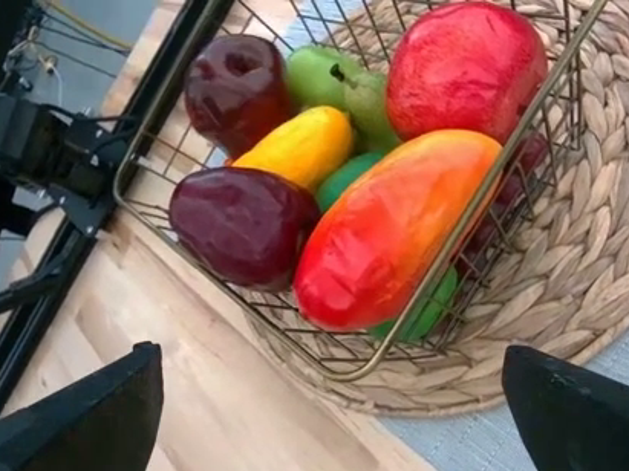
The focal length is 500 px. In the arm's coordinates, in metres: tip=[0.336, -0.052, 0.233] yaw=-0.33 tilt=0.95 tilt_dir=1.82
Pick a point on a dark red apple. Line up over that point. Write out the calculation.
Dark red apple: pixel (234, 92)
Going straight down, the gripper lands at: (561, 437)
Offset right in the image: about -0.135 m
Offset up in the image: about 0.222 m
Image right, in the arm's axes = (cos(yaw), sin(yaw)) = (cos(-0.33), sin(-0.33)) = (0.946, -0.324)
Image up, in the arm's axes = (-sin(yaw), cos(yaw)) = (0.324, 0.946)
Move = offset right * image right + offset up * image up = -0.135 * (0.946, -0.324) + 0.222 * (0.324, 0.946) = (-0.056, 0.254) m
Target = tip + move = (0.336, -0.052) + (-0.056, 0.254) = (0.280, 0.202) m
Length of the move = sqrt((-0.056)^2 + 0.254^2) = 0.260 m
Lined up to begin with (within 0.02 m)? 0.260 >= 0.02, so no
